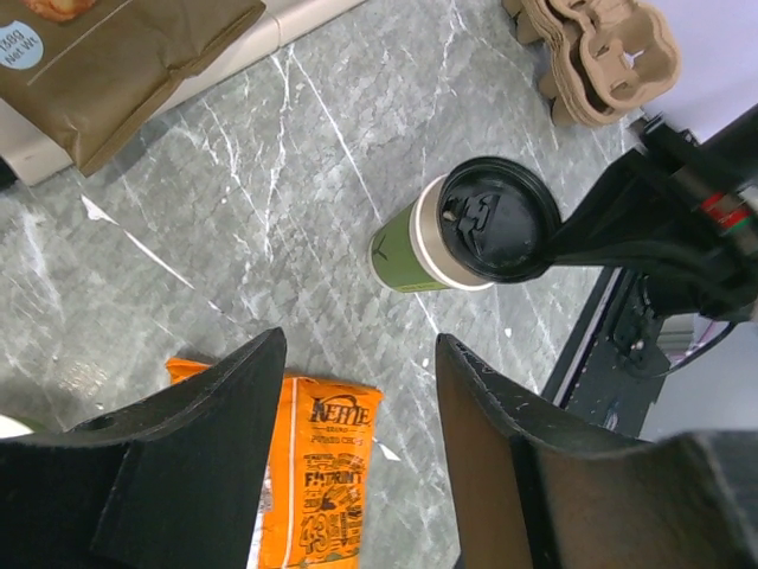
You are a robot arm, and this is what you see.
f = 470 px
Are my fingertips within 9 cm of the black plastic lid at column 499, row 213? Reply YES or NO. NO.
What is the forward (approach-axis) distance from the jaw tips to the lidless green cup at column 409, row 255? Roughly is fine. 15 cm.
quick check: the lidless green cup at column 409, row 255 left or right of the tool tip Right.
